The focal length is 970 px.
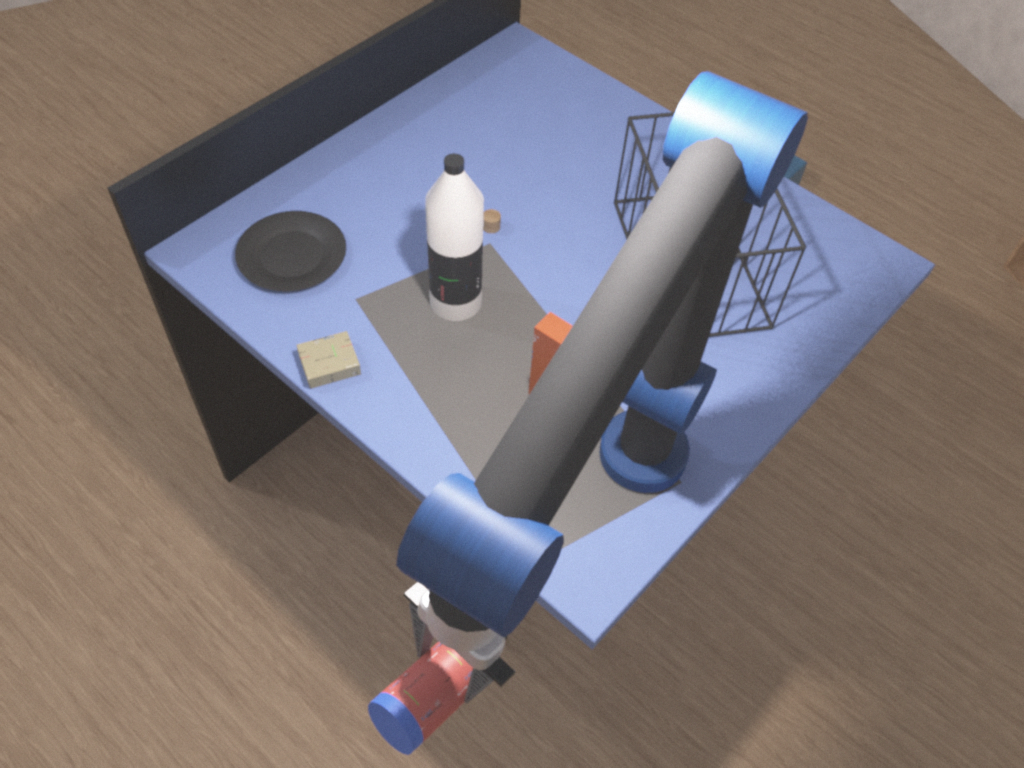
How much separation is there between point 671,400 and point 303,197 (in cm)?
85.8

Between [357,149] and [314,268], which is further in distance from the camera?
[357,149]

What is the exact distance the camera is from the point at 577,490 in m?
1.443

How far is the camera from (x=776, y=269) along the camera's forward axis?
1.584 metres

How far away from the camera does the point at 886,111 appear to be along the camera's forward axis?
3.230 meters

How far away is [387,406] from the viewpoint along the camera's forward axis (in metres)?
1.517

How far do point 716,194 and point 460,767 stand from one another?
1439 mm

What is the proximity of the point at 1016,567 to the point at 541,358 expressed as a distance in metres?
1.481

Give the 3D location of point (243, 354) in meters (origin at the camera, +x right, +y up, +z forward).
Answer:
(-0.573, 0.063, 2.068)

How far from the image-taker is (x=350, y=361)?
1532 millimetres

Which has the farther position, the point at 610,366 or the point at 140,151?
the point at 140,151

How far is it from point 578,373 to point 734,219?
0.291 meters

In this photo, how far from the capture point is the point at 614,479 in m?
1.447

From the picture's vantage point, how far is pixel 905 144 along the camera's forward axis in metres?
3.136

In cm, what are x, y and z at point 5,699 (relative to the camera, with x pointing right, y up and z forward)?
(-104.8, -65.3, 200.6)

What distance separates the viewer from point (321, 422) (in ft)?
7.974

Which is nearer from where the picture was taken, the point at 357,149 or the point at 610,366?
the point at 610,366
